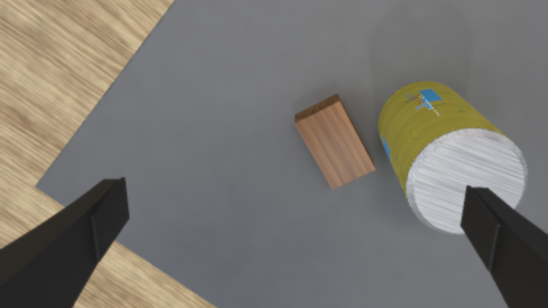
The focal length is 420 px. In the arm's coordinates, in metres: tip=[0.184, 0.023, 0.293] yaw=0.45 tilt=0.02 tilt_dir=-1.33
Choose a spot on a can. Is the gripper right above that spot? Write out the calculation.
Can: pixel (446, 153)
Going straight down, the gripper lands at: (299, 38)
Error right in the image ~ 0.088 m
Error up in the image ~ -0.047 m
Image right, in the arm's axes = (cos(yaw), sin(yaw)) = (cos(0.45), sin(0.45)) = (0.900, 0.435)
Image up, in the arm's axes = (-sin(yaw), cos(yaw)) = (-0.435, 0.900)
Move = error right * image right + error up * image up = 0.088 * (0.900, 0.435) + (-0.047) * (-0.435, 0.900) = (0.100, -0.004) m
Goal = tip + move = (0.184, 0.023) + (0.100, -0.004) = (0.284, 0.019) m
Distance to move = sqrt(0.100**2 + (-0.004)**2) = 0.100 m
Lined up (within 0.02 m)? 0.100 >= 0.02, so no
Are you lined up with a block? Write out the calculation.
Block: pixel (334, 141)
Going straight down, the gripper lands at: (299, 38)
Error right in the image ~ 0.030 m
Error up in the image ~ -0.081 m
Image right, in the arm's axes = (cos(yaw), sin(yaw)) = (cos(0.45), sin(0.45)) = (0.900, 0.435)
Image up, in the arm's axes = (-sin(yaw), cos(yaw)) = (-0.435, 0.900)
Move = error right * image right + error up * image up = 0.030 * (0.900, 0.435) + (-0.081) * (-0.435, 0.900) = (0.062, -0.060) m
Goal = tip + move = (0.184, 0.023) + (0.062, -0.060) = (0.246, -0.037) m
Distance to move = sqrt(0.062**2 + (-0.060)**2) = 0.086 m
Lined up (within 0.02 m)? 0.086 >= 0.02, so no
